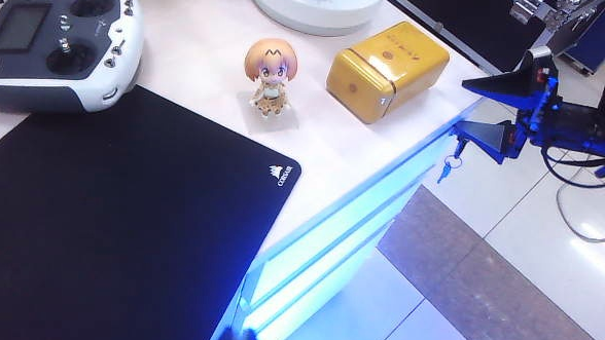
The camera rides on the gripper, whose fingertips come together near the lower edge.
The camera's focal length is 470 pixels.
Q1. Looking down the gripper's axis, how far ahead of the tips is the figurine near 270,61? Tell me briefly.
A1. Approximately 15.4 inches.

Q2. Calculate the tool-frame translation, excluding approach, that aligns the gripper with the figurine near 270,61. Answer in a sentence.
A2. Move 0.4 inches left and 2.8 inches down.

